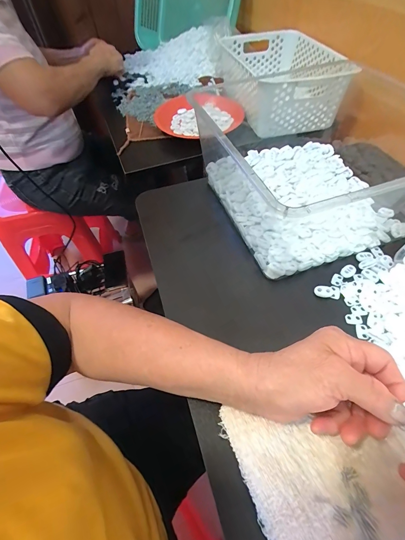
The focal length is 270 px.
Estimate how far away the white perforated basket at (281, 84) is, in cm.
62.0
